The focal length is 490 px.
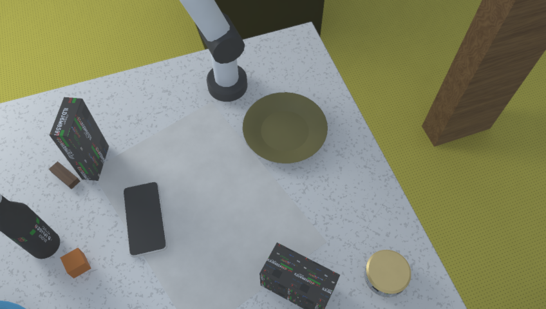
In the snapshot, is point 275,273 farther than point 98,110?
No

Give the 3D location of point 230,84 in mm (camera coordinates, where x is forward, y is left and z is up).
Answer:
(1136, 99, 164)

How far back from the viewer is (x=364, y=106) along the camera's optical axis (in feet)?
7.507

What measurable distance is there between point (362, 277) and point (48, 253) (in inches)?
24.32

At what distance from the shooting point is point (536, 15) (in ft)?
5.091

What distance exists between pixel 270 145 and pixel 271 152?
25mm

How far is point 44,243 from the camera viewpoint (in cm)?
93.1

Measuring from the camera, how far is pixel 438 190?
6.790ft

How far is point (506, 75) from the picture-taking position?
1834 mm

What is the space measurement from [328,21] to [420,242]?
1.798m

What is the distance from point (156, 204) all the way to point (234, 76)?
337mm

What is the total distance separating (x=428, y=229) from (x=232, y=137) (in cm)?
118.1

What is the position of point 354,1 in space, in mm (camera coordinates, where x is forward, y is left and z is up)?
(2635, -438, 823)

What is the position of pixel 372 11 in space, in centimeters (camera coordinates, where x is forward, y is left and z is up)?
(259.9, -52.8, 76.0)

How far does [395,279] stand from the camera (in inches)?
36.06

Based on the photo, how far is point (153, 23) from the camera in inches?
100.48

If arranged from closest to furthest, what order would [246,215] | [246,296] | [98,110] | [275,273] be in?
[275,273] < [246,296] < [246,215] < [98,110]

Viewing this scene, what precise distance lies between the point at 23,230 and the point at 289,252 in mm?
471

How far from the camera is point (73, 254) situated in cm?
93.8

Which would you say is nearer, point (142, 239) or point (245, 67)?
point (142, 239)

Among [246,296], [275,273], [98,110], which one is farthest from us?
[98,110]

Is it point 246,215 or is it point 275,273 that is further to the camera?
point 246,215

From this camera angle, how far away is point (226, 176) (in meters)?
1.064
